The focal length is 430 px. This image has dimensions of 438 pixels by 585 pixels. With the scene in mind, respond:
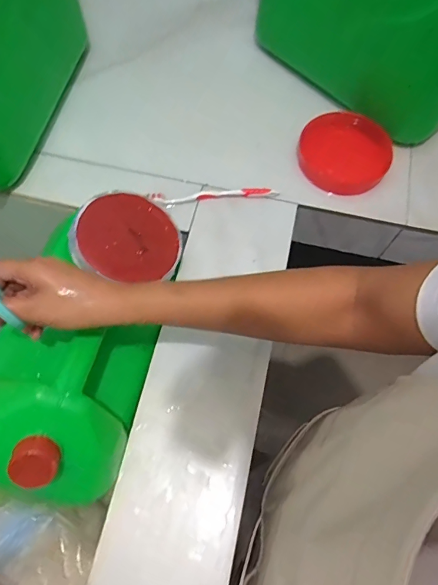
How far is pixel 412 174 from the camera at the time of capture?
0.59 m

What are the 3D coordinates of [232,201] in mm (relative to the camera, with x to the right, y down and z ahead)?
(18, -117, 559)

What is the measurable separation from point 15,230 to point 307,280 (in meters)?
0.47

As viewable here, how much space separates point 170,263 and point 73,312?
0.485 feet

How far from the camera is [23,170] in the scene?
0.55 meters

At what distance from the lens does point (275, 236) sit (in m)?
0.55

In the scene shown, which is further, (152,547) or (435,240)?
(435,240)

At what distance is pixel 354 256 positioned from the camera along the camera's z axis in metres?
0.66

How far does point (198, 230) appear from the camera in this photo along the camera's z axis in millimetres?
547

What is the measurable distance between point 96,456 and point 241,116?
58.9 centimetres

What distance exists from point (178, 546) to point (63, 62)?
1.911ft

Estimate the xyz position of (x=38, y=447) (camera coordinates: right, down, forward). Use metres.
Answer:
(-0.149, 0.127, 0.354)

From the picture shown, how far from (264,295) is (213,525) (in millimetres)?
239

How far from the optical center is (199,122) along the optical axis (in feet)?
2.56

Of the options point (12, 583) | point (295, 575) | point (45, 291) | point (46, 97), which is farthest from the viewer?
point (12, 583)

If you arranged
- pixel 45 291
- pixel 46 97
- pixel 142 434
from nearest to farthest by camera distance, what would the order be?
pixel 45 291 → pixel 142 434 → pixel 46 97

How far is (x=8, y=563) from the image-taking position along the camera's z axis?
0.73 metres

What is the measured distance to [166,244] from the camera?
488 mm

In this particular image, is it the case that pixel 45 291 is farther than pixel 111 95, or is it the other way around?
pixel 111 95

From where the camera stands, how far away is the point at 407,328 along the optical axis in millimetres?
326

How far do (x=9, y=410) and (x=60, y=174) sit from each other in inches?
13.95

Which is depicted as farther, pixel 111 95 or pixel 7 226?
pixel 111 95

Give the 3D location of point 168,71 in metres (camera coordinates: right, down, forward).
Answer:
(-0.093, -0.402, 0.782)
